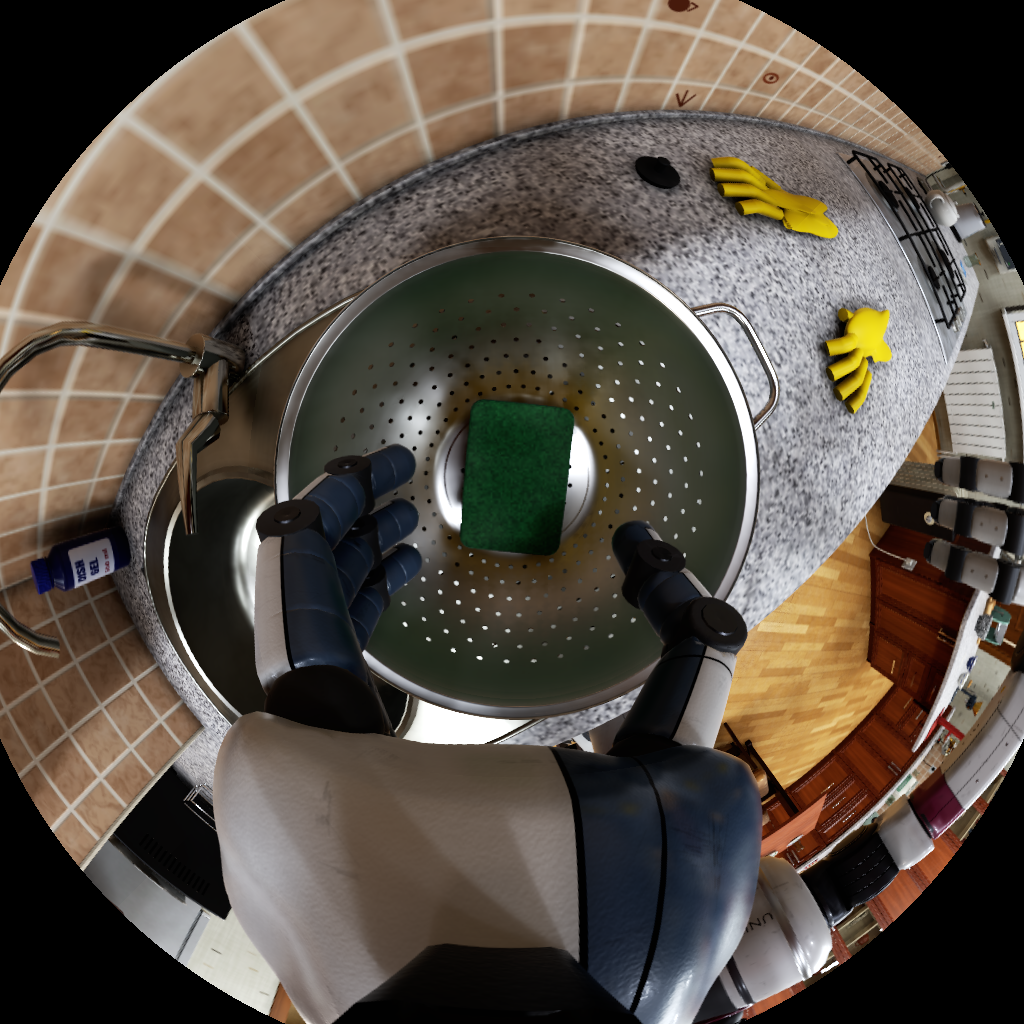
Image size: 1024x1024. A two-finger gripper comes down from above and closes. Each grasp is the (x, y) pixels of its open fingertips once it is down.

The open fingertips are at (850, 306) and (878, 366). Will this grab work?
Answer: Yes

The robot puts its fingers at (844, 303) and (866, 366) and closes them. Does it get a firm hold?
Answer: Yes

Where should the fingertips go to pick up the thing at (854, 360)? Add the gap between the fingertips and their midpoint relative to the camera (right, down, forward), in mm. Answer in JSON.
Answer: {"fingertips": [[847, 303], [869, 367]], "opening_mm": 86, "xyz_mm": [441, -224, 219]}

